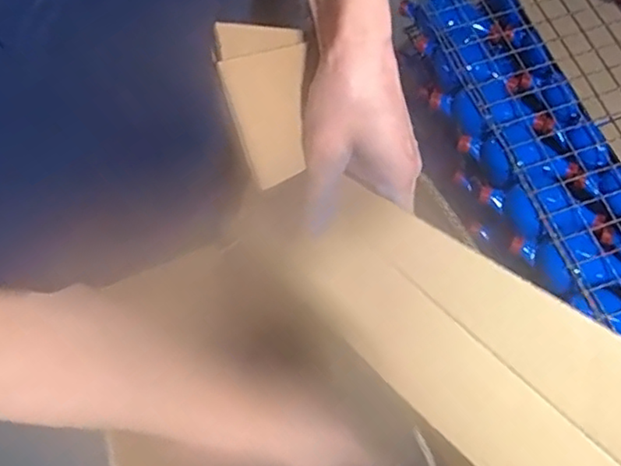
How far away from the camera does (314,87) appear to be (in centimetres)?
37.5

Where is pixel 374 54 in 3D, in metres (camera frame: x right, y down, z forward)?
(0.039, -0.106, 0.367)

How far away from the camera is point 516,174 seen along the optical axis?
0.759 metres

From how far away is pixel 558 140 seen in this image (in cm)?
77.0

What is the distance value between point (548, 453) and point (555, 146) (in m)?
0.520

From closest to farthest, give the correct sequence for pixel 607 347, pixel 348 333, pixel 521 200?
pixel 607 347 → pixel 348 333 → pixel 521 200

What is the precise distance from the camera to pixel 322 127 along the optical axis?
14.76 inches

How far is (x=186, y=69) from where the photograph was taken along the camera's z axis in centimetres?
30.2

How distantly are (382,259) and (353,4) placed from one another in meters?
0.153

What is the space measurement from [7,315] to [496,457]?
0.953 feet

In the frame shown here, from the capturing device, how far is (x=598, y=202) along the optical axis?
719 mm

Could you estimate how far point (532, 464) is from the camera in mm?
350

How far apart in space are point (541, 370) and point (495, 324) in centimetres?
3.6

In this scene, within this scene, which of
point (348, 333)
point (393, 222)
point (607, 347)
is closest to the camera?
point (607, 347)

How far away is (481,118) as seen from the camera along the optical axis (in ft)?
2.623

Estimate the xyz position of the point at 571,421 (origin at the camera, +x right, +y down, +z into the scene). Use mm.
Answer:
(147, 107, 328)

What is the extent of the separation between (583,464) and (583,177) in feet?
1.634

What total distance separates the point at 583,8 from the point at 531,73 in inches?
5.25

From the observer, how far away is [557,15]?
2.748 ft

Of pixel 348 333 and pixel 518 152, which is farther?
pixel 518 152

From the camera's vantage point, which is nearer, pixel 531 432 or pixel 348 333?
pixel 531 432

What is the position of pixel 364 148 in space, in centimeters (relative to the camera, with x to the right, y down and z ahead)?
(3.4, -5.0, 36.9)

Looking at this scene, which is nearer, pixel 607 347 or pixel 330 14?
pixel 607 347
